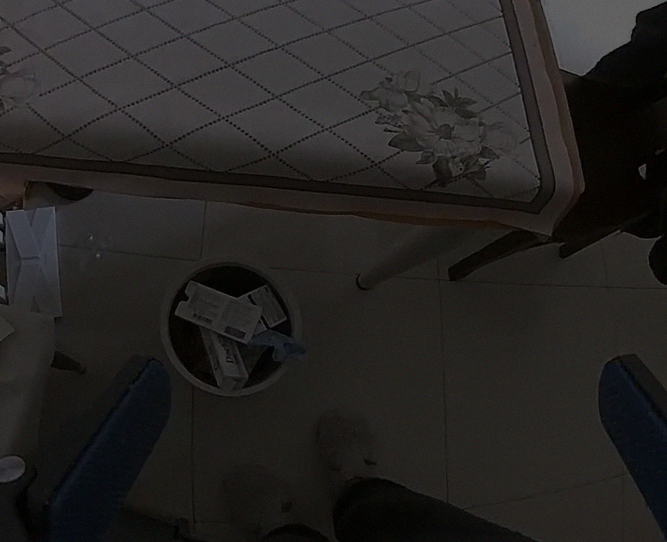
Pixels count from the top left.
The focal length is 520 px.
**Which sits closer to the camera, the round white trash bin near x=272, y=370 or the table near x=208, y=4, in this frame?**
I'd say the table.

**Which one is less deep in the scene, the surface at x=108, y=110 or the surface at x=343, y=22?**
The surface at x=108, y=110 sits closer.

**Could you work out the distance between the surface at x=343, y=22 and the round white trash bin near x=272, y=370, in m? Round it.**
Estimated: 0.60 m.

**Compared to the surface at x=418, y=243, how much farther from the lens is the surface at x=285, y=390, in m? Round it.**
0.22 m farther.

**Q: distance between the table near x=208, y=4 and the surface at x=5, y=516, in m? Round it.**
About 0.57 m apart.

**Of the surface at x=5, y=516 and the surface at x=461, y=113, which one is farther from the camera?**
The surface at x=461, y=113, I'd say.

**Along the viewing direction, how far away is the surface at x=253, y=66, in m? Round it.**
It's about 0.52 m away.

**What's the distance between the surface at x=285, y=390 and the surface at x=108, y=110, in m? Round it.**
They're about 0.82 m apart.

